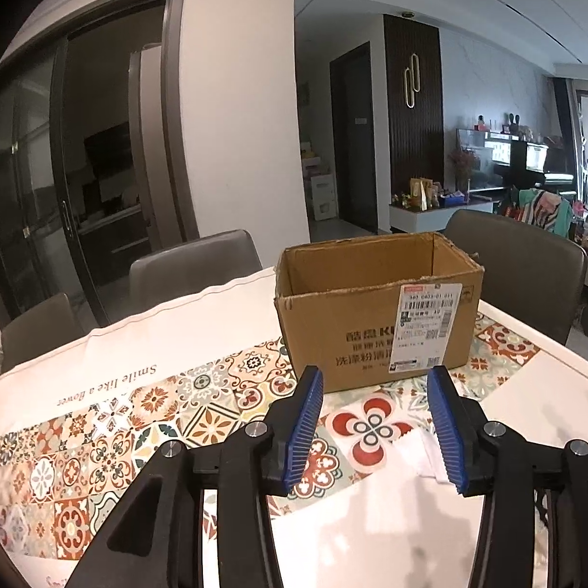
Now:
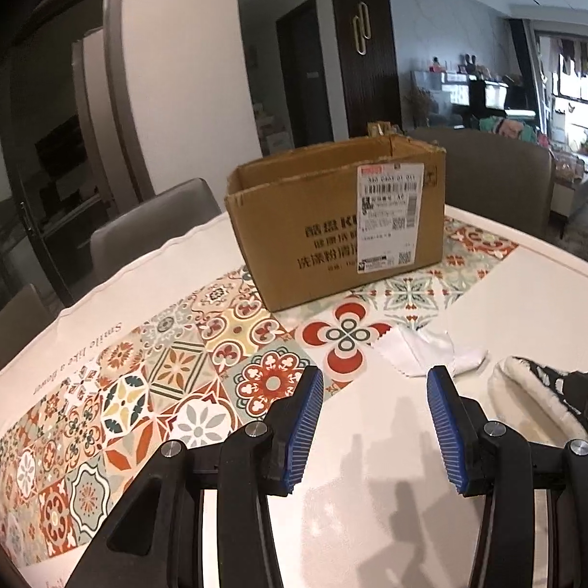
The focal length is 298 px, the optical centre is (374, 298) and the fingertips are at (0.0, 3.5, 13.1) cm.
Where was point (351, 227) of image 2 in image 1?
[388, 336]
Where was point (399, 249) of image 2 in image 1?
[429, 355]
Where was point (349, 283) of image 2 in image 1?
[380, 379]
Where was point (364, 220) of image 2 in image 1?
[401, 331]
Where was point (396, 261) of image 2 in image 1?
[425, 364]
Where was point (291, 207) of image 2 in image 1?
[335, 315]
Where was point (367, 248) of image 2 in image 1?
[400, 353]
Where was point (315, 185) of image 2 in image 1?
[360, 299]
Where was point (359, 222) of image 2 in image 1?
[396, 332]
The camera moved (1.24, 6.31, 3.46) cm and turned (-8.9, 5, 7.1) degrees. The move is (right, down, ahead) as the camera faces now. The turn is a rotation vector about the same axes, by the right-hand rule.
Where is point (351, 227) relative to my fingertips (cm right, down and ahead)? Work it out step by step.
Same point in image 1: (388, 336)
Lens distortion: small
Corrected for the turn = (388, 336) rotated by (8.9, -5, -7.1) degrees = (364, 289)
Shift in y = 289 - 227 = 62 px
Pixels from centre = 289 - 298 = -9 px
Depth = (focal length · move down - pixels from centre · move ahead) / shift = (298 · 6.31 - (-9) · 3.46) / 62 = (1880.38 - (-31.14)) / 62 = 1911.52 / 62 = 30.8 cm
Right of the camera ≈ -2.5 cm
Down from the camera ≈ -7.5 cm
Offset = (right, down, depth) - fingertips = (-2.5, -7.5, 30.8) - (0.0, 3.5, 13.1) = (-2.5, -11.0, 17.7) cm
Between the fingers? no
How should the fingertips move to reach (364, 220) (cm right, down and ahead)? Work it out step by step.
Same point in image 1: (401, 331)
Lens distortion: small
Corrected for the turn = (401, 331) rotated by (8.9, -5, -7.1) degrees = (376, 283)
Shift in y = 283 - 220 = 63 px
Pixels from centre = 283 - 298 = -15 px
Depth = (focal length · move down - pixels from centre · move ahead) / shift = (298 · 6.31 - (-15) · 3.46) / 63 = (1880.38 - (-51.9)) / 63 = 1932.28 / 63 = 30.7 cm
Right of the camera ≈ -1.1 cm
Down from the camera ≈ -8.2 cm
Offset = (right, down, depth) - fingertips = (-1.1, -8.2, 30.7) - (0.0, 3.5, 13.1) = (-1.1, -11.7, 17.6) cm
Between the fingers? no
